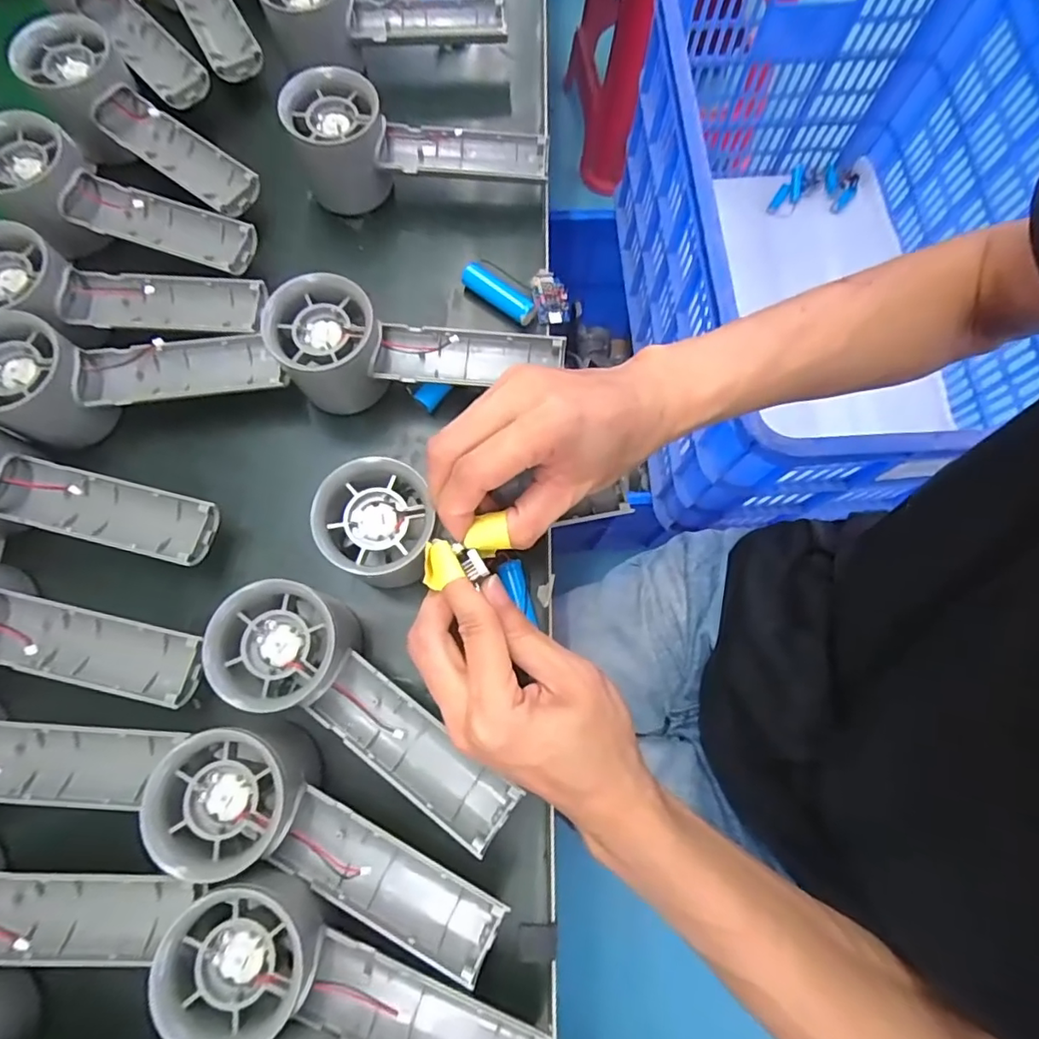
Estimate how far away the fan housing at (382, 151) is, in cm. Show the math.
Edge pixels: (276, 108), (541, 197)
Real span ≈ 17.9 cm
Apparent span = sqrt((541 - 276)^2 + (197 - 108)^2) = 280 px
Focal length ≈ 560 px
Depth = focal length * real span / apparent span = 560 * 17.9 / 280 = 35.8 cm
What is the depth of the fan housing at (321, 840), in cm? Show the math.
Edge pixels: (149, 775), (508, 910)
Real span ≈ 16.5 cm
Apparent span = sqrt((508 - 149)^2 + (910 - 775)^2) = 384 px
Depth = focal length * real span / apparent span = 560 * 16.5 / 384 = 24.1 cm
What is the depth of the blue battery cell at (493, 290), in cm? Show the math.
Edge pixels: (463, 269), (534, 316)
Real span ≈ 5.4 cm
Apparent span = sqrt((534 - 463)^2 + (316 - 269)^2) = 85 px
Depth = focal length * real span / apparent span = 560 * 5.4 / 85 = 35.6 cm
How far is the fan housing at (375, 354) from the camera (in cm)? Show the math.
Edge pixels: (281, 285), (562, 365)
Real span ≈ 16.6 cm
Apparent span = sqrt((562 - 281)^2 + (365 - 285)^2) = 292 px
Depth = focal length * real span / apparent span = 560 * 16.6 / 292 = 31.8 cm
